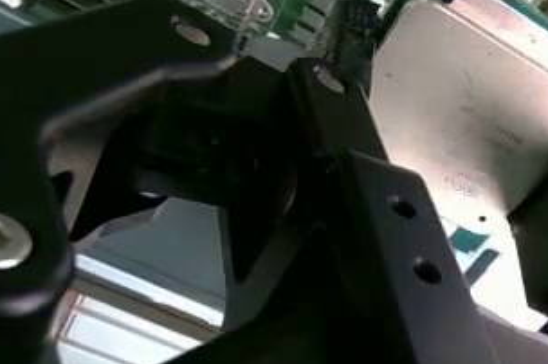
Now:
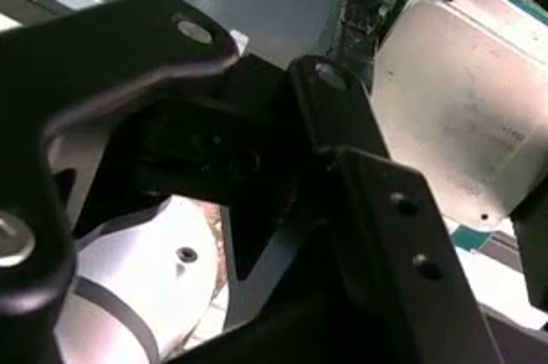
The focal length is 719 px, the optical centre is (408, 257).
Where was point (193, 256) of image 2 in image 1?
hidden
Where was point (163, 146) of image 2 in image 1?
on the gripper
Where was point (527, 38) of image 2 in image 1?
moved
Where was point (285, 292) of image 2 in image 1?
on the gripper
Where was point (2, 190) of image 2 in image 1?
on the gripper
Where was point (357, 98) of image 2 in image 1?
on the gripper
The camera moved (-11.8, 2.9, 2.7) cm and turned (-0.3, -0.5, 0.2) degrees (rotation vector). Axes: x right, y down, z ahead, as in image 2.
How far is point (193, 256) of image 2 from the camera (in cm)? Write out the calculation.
Same point in image 1: hidden, so can't triangulate
Depth: about 45.0 cm
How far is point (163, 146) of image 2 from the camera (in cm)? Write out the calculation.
Same point in image 1: it moves with the camera, so can't triangulate
Depth: about 10.7 cm
